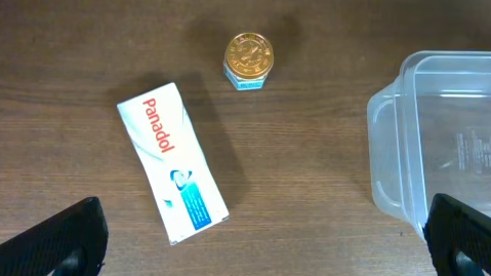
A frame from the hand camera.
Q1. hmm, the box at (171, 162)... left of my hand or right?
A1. left

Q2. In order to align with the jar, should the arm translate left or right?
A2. left

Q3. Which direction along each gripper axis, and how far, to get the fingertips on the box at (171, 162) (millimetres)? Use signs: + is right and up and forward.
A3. (-78, -92, 144)

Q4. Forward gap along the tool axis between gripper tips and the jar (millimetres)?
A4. 186

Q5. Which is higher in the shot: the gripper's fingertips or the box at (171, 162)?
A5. the box at (171, 162)

